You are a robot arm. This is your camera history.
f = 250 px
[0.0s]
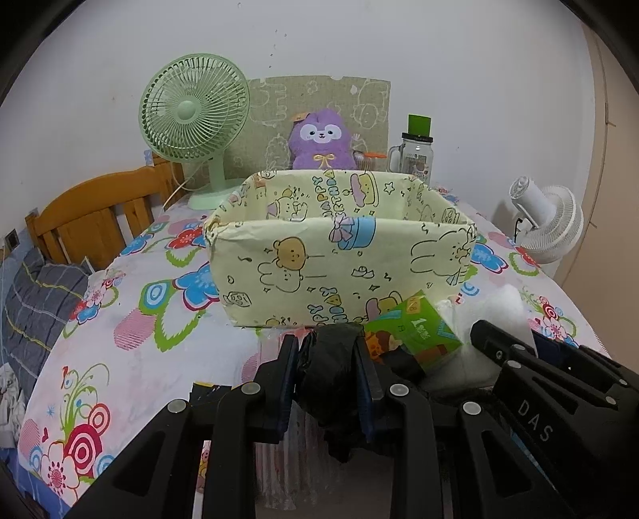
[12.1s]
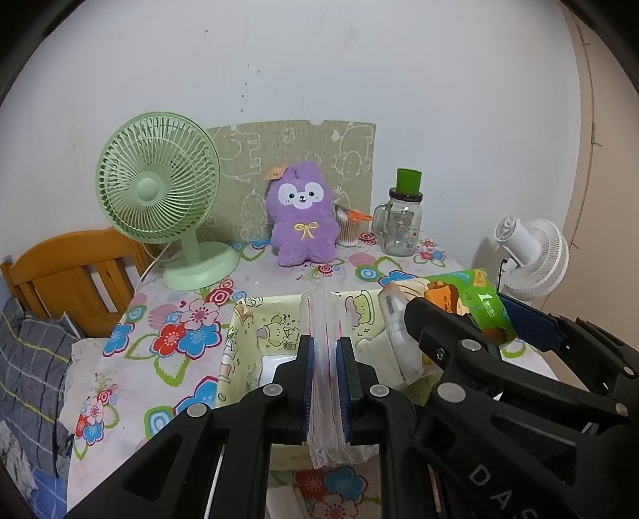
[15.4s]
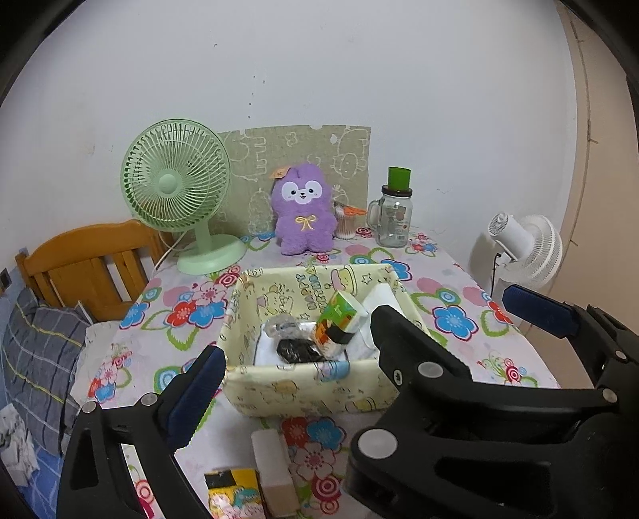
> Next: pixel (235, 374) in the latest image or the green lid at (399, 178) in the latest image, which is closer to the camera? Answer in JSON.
{"estimate": "pixel (235, 374) in the latest image"}
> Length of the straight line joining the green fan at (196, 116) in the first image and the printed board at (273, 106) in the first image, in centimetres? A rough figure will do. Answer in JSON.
{"estimate_cm": 26}
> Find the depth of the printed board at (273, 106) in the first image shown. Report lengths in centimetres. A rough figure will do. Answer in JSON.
{"estimate_cm": 49}
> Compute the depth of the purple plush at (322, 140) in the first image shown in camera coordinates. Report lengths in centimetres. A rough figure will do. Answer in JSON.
{"estimate_cm": 47}
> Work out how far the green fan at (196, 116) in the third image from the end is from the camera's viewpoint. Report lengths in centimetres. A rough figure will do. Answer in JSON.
{"estimate_cm": 31}
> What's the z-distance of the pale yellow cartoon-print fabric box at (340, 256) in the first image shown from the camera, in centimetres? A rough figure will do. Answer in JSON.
{"estimate_cm": 16}
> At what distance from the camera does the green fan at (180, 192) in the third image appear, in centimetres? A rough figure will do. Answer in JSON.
{"estimate_cm": 35}
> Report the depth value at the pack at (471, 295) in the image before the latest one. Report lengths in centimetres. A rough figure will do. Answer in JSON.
{"estimate_cm": 12}
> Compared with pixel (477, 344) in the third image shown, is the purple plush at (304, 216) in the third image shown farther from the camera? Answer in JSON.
{"estimate": true}
